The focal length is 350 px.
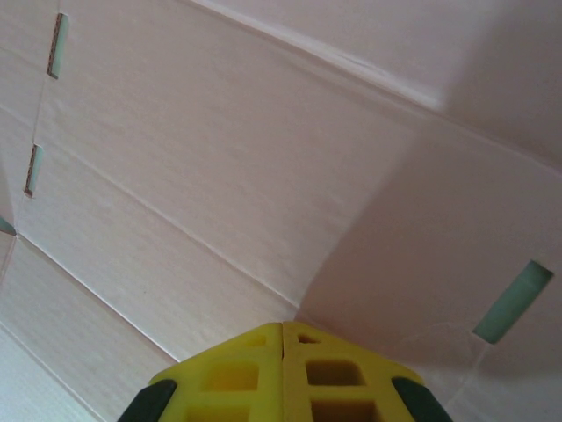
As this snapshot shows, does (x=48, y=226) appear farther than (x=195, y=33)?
Yes

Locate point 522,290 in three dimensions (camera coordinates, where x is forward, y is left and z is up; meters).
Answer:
(0.072, -0.052, -0.017)

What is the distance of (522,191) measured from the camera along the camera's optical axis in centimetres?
7.0

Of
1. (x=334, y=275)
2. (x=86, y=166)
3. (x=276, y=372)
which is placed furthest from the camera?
(x=86, y=166)

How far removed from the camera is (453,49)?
70 mm

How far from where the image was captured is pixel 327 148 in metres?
0.08

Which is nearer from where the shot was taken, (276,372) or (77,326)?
(276,372)

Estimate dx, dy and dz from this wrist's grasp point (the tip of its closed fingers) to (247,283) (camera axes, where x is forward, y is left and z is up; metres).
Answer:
(0.006, 0.010, 0.015)

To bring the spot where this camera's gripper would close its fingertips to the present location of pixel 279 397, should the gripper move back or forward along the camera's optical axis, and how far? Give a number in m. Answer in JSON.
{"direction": "back", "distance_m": 0.035}

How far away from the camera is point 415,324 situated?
0.270 ft

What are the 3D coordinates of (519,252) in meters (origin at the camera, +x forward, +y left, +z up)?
(0.072, -0.051, -0.008)

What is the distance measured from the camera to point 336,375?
7.2 cm

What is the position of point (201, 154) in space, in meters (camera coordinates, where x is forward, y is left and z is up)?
(0.098, 0.021, 0.016)

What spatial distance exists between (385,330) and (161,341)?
0.07m

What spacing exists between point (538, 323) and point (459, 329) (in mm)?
15

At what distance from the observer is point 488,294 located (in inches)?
2.96

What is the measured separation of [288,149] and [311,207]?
1.6 cm

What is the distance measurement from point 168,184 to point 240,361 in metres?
0.06

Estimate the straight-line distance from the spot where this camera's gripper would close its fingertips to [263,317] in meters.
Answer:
0.009

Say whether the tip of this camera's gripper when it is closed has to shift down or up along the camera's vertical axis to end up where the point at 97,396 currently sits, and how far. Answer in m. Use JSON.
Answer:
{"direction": "down", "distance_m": 0.037}

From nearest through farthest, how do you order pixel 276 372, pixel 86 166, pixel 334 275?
1. pixel 276 372
2. pixel 334 275
3. pixel 86 166

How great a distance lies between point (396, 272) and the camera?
0.269 ft

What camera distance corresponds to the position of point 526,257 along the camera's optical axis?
71 millimetres

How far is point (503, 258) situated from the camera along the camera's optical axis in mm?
73

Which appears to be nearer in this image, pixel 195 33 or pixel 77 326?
pixel 195 33

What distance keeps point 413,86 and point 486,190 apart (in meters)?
0.03
